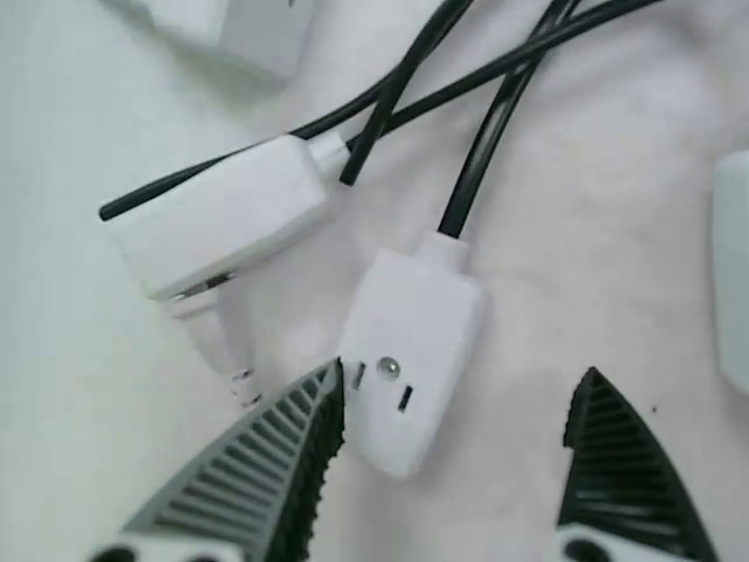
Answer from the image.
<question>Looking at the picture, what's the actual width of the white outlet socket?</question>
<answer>1.1 in</answer>
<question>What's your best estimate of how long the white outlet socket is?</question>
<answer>2.1 in</answer>
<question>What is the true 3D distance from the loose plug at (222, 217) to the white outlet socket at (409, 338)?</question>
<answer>2.0 in</answer>
